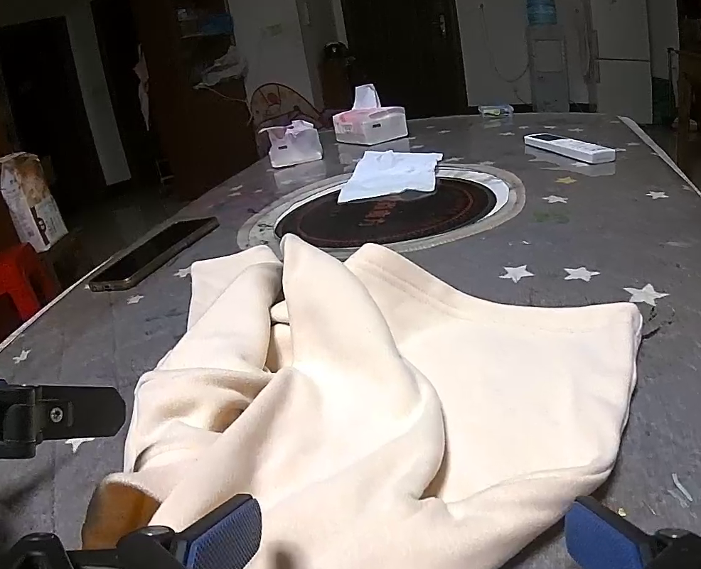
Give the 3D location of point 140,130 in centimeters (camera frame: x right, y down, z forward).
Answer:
(-188.8, -143.0, 435.1)

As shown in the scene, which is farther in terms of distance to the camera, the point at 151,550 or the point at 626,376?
the point at 626,376

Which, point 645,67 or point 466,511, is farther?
point 645,67

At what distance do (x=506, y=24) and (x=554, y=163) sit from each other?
4403 millimetres

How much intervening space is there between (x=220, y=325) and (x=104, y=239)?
370.3 centimetres

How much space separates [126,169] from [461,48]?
10.752ft

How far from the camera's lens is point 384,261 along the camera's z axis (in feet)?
1.045

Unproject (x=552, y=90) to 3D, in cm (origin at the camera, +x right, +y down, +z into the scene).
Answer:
(174.7, -181.8, 430.6)

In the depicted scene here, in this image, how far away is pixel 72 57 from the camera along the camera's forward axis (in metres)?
4.313

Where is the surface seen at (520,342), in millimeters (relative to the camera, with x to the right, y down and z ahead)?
(92, 30, 275)

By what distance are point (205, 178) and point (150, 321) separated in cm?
373.4

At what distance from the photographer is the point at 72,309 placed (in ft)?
1.652

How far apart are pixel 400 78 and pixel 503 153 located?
435.9cm

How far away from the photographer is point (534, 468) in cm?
19.4

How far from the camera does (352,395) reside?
0.251 metres

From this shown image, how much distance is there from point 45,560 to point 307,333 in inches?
8.74

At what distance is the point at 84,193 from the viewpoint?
4.567 m

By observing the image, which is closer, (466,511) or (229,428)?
(466,511)

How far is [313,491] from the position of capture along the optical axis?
7.32 inches

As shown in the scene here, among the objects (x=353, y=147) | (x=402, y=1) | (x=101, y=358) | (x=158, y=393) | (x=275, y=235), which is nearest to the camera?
(x=158, y=393)

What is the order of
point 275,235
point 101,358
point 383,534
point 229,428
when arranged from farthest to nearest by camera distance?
point 275,235 → point 101,358 → point 229,428 → point 383,534

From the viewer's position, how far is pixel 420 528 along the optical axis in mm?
162

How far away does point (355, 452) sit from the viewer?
22.2 cm
